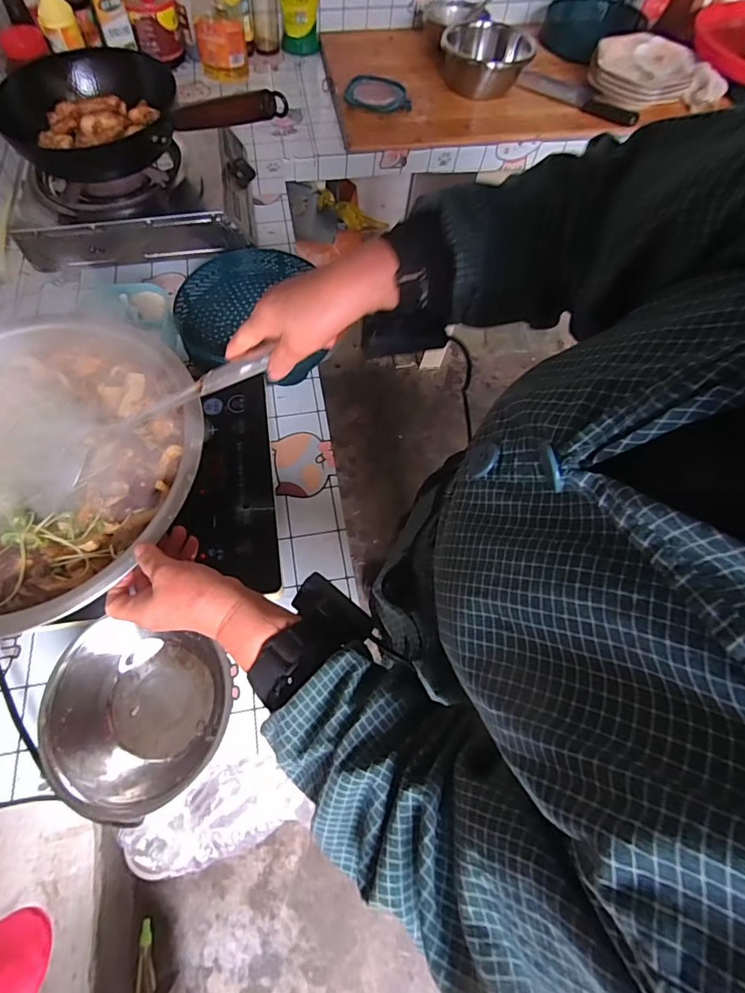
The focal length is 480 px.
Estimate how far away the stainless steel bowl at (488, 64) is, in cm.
101.9
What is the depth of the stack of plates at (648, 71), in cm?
102.3
